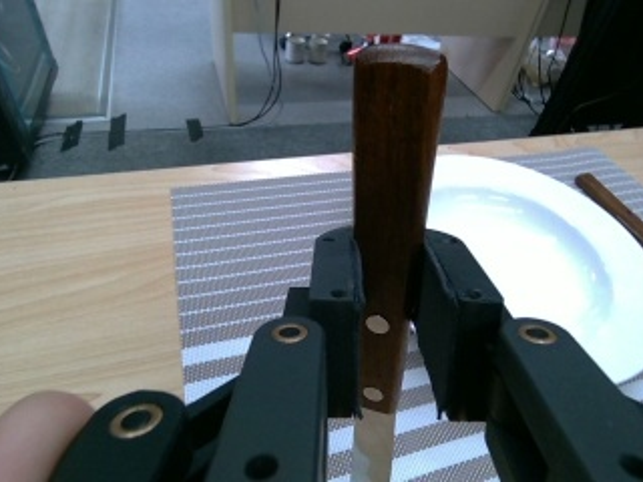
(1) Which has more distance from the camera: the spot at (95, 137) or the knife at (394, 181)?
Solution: the spot at (95, 137)
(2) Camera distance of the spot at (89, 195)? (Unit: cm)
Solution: around 34.7 cm
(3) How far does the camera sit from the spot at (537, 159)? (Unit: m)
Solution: around 0.440 m
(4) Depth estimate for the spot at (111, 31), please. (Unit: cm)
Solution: around 213.6 cm
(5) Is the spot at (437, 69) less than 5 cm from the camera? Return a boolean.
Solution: false
